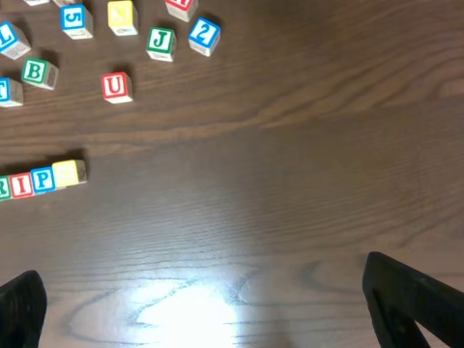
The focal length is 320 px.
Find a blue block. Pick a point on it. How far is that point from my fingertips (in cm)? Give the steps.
Where the fingertips would meet: pixel (192, 287), depth ≈ 9.5 cm
Blue block: pixel (43, 177), depth ≈ 39.6 cm
Ahead = object depth - fingertip depth = 39.6 - 9.5 = 30.1 cm
Right of the fingertips ≈ -19.0 cm
Down from the fingertips ≈ -2.8 cm
Total distance = sqrt(ahead^2 + right^2 + down^2) = sqrt(30.1^2 + (-19.0)^2 + (-2.8)^2) = 35.7 cm
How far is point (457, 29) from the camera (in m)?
0.384
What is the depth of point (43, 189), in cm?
39.7
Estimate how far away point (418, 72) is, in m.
0.388
